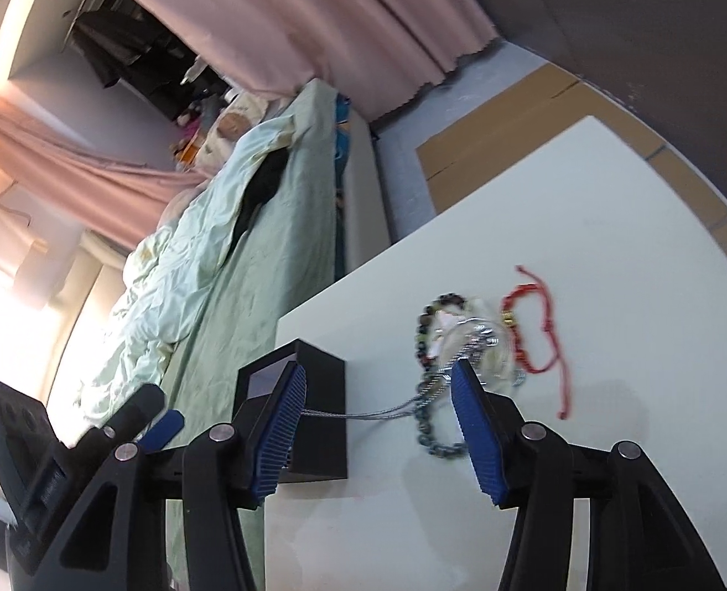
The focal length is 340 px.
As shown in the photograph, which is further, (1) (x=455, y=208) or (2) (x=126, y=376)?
(2) (x=126, y=376)

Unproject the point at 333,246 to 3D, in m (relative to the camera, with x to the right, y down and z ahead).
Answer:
(-0.062, -0.101, 0.701)

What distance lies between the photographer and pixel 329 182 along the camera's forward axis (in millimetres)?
839

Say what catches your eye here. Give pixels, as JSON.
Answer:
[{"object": "dark bead bracelet", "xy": [421, 347]}, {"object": "red cord bracelet", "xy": [535, 330]}]

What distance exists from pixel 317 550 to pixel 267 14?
170.4 cm

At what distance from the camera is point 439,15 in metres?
1.085

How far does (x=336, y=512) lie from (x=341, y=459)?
5.0cm

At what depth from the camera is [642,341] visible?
148 millimetres

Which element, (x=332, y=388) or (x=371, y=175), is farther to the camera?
(x=371, y=175)

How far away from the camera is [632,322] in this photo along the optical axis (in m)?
0.157

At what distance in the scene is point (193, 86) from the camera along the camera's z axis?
6.224 ft

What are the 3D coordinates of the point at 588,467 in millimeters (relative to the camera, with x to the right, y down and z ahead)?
(55, 43, 63)

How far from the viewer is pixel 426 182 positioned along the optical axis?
1.155m

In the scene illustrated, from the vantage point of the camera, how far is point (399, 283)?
1.068ft

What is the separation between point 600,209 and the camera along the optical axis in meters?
0.199

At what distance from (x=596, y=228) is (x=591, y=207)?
0.066ft

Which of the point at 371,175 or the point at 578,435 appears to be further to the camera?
the point at 371,175

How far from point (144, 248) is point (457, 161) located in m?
1.421
